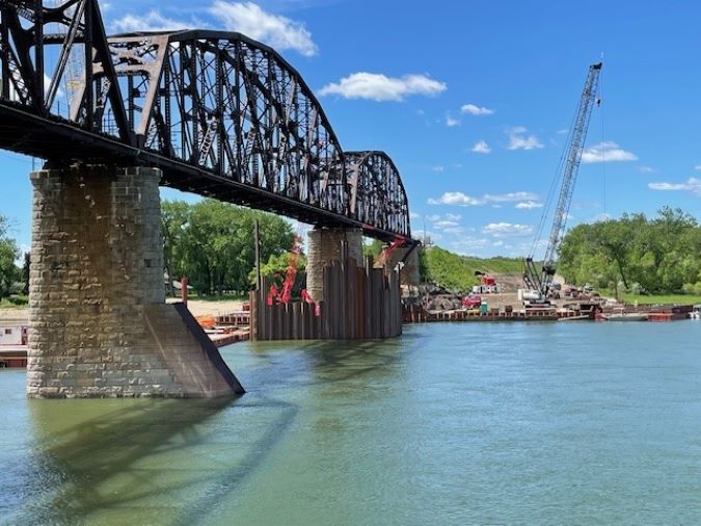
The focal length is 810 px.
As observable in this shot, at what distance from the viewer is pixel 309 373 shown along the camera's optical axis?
4519cm

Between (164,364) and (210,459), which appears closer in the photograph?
(210,459)

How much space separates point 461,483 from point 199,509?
6.89 meters

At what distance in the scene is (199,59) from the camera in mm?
47594

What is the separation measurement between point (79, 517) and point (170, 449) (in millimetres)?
6855

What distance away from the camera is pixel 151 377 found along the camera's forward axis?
33.7 m

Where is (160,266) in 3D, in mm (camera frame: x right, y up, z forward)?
(-8207, -157, 35062)

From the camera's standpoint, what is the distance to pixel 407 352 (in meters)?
57.5

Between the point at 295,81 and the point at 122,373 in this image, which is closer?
the point at 122,373

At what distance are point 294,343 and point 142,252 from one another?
33.3 meters

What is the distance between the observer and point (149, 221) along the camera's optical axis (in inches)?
1364

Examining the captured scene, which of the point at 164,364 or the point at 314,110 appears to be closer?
the point at 164,364

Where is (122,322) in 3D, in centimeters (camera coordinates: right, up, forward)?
(-951, -249, 3381)

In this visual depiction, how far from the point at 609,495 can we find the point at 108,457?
14502 millimetres

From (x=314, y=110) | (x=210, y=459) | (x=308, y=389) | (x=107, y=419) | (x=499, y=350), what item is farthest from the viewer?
(x=314, y=110)

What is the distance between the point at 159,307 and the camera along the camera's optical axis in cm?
3381

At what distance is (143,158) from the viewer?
1406 inches

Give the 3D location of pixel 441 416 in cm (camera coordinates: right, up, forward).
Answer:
(353, -591, 3134)

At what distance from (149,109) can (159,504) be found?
2200 cm

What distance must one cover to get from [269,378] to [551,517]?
2604 cm

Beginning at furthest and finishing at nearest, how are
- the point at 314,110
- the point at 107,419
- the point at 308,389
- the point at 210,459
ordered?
the point at 314,110
the point at 308,389
the point at 107,419
the point at 210,459

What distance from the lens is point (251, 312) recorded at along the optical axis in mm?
71562

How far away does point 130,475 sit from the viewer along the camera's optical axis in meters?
22.6
